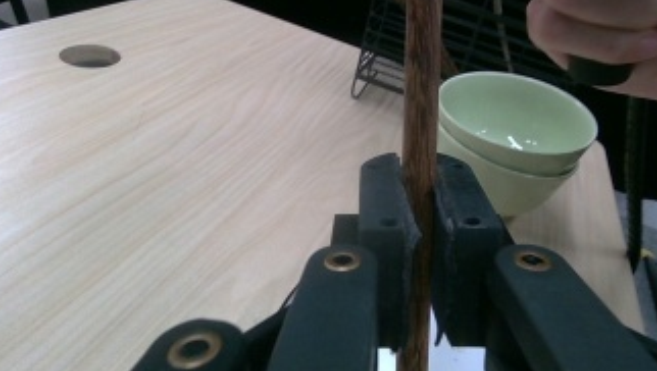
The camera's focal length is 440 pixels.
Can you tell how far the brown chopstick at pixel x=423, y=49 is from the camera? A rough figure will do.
Depth: 0.09 m.

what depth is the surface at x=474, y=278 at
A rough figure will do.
Around 0.08 m.

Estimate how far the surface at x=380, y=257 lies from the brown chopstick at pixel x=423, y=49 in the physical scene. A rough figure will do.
Best guess: 0.04 m.

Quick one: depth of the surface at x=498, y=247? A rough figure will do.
I'd estimate 0.08 m.

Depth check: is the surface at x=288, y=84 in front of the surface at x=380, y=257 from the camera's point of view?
no

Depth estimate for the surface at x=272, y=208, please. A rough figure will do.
That's 0.32 m.

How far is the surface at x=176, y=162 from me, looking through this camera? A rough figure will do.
Maybe 0.34 m.

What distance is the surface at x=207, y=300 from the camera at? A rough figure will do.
The depth is 0.25 m.

